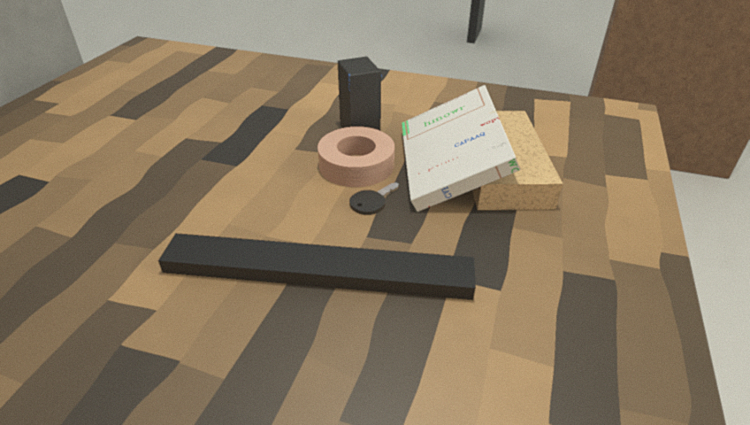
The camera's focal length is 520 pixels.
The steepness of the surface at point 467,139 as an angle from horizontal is 27 deg.
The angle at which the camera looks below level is 39 deg.
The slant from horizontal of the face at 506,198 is 90 deg.
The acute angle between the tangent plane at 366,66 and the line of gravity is 90 deg.
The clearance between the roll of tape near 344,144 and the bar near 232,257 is 81 mm.
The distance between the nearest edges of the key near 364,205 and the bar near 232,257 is 47 mm.
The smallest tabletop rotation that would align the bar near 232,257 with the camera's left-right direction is 7 deg.
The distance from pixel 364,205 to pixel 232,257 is 105 mm.
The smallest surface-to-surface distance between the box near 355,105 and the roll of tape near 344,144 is 6 mm.
